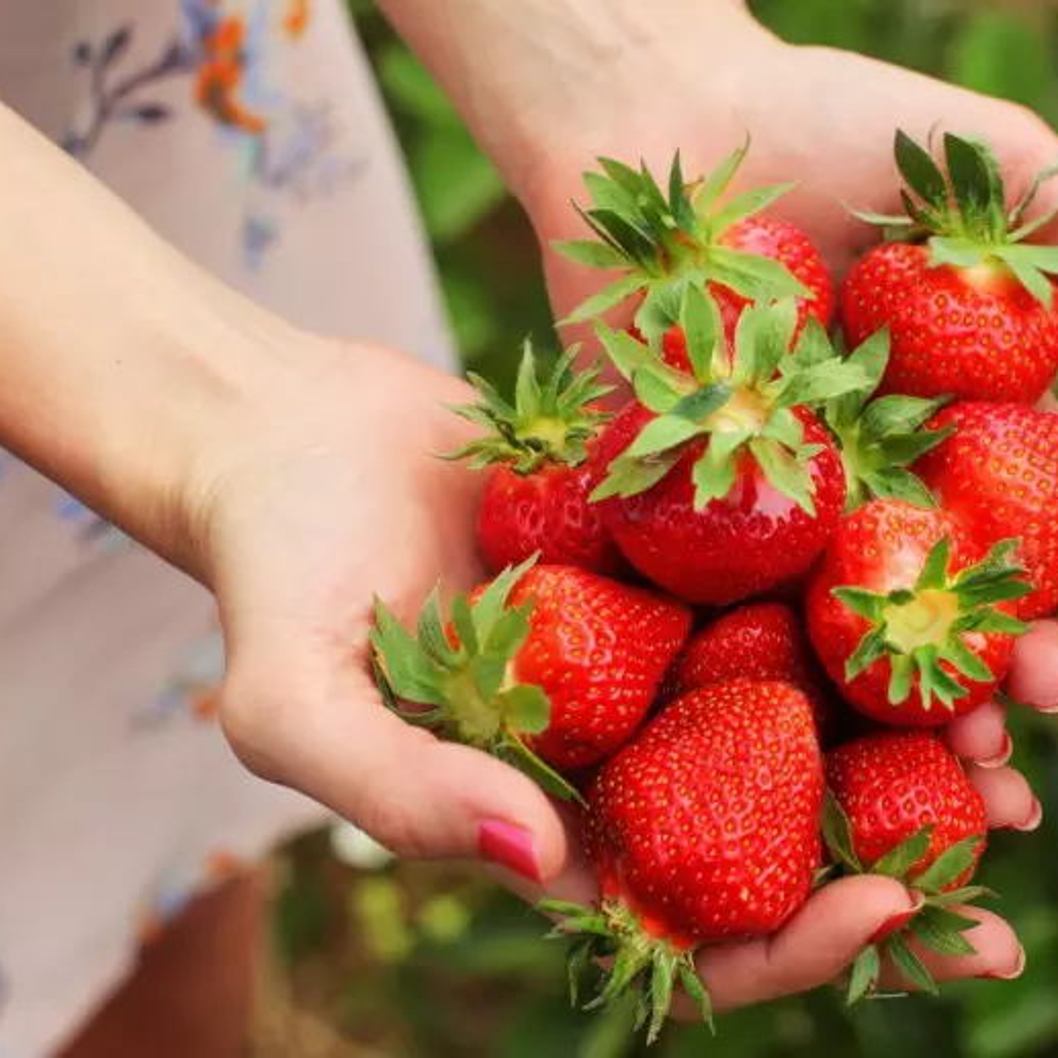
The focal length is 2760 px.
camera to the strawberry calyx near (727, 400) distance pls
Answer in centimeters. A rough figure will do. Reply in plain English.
Somewhere near 43 centimeters.
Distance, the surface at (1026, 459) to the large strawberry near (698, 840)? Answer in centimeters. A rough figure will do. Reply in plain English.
9 centimeters
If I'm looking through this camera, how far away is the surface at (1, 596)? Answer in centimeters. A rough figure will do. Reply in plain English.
About 52 centimeters from the camera.
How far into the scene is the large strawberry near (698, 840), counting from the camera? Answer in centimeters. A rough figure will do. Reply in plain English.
Around 43 centimeters.
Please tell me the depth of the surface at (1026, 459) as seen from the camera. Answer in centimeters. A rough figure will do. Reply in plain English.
Estimated at 46 centimeters.
